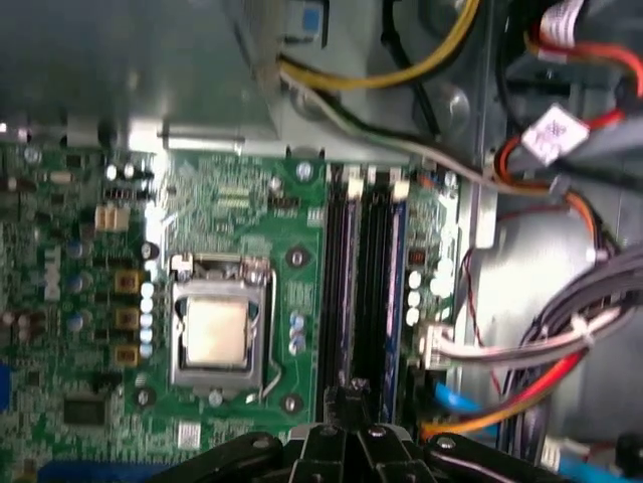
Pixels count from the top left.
What distance separates the square metal processor socket seen at 217,332 from the camera?
A: 19.6 centimeters B: 9.1 centimeters
Answer:
A
Quick check: width of the square metal processor socket seen at 217,332?
A: 3.1 centimeters B: 1.6 centimeters C: 5.7 centimeters
Answer:
A
What is the direct line distance between the green motherboard seen at 242,200 and the square metal processor socket seen at 217,332?
A: 6.6 centimeters B: 12.7 centimeters C: 3.5 centimeters D: 24.3 centimeters
Answer:
A
